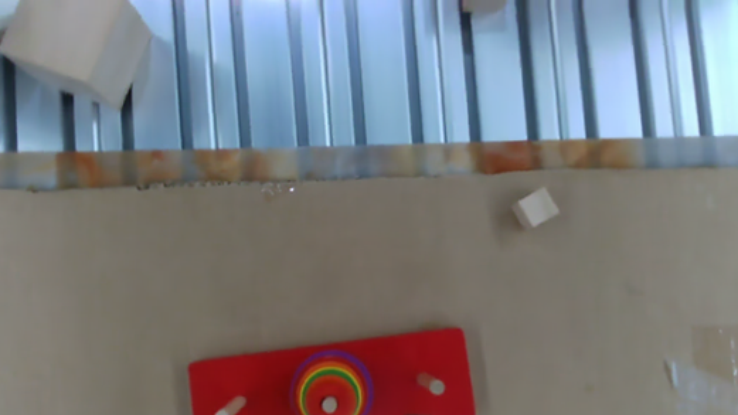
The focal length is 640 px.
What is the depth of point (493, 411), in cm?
42.6
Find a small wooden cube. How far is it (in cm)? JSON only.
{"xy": [534, 210], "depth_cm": 41.6}
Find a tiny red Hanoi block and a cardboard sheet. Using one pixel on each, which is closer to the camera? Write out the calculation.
Tiny red Hanoi block: at (336, 390), depth ~ 36.6 cm
Cardboard sheet: at (94, 288), depth ~ 43.1 cm
Compare the depths: 36.6 < 43.1
Answer: tiny red Hanoi block
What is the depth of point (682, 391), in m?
0.43
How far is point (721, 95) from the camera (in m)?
0.45
